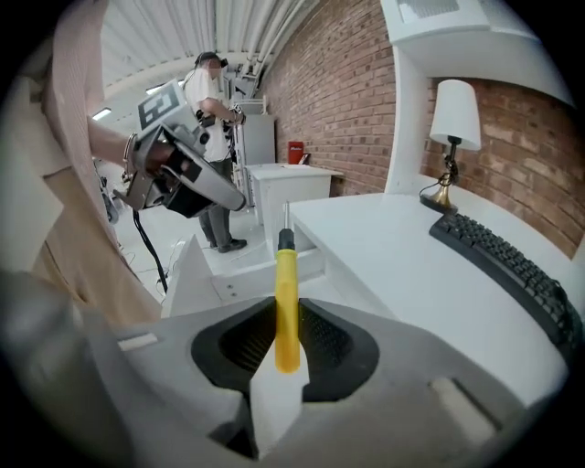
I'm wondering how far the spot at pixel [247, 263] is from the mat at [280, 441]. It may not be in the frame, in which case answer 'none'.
none
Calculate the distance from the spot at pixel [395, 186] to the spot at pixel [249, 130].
They're about 217.7 centimeters apart.
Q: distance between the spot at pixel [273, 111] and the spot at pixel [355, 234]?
It's about 264.3 centimeters.
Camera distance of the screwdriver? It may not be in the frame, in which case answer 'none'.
10.5 centimeters or so.
